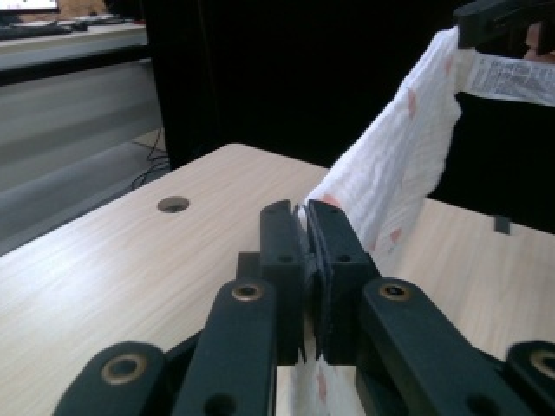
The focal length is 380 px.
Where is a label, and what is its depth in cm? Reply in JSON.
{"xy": [505, 78], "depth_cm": 27.0}
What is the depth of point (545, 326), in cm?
38.4
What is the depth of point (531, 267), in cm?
46.0
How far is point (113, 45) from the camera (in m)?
1.306
